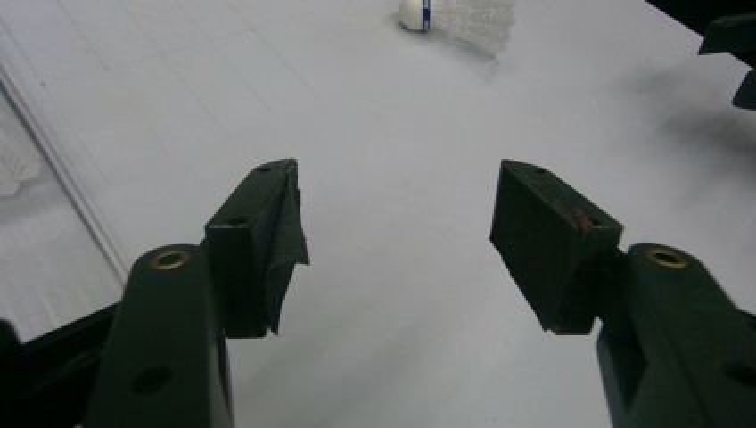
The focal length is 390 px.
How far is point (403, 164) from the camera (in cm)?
22.3
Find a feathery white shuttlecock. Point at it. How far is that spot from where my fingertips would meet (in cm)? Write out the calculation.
Where the fingertips would meet: at (395, 197), depth ≈ 10.8 cm
Feathery white shuttlecock: at (476, 22), depth ≈ 26.9 cm
Ahead = object depth − fingertip depth = 26.9 − 10.8 = 16.1 cm
Right of the fingertips ≈ 6.4 cm
Down from the fingertips ≈ -13.0 cm
Distance = √(ahead² + right² + down²) = √(16.1² + 6.4² + (-13.0)²) = 21.7 cm
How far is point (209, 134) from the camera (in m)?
0.204
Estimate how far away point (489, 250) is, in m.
0.206
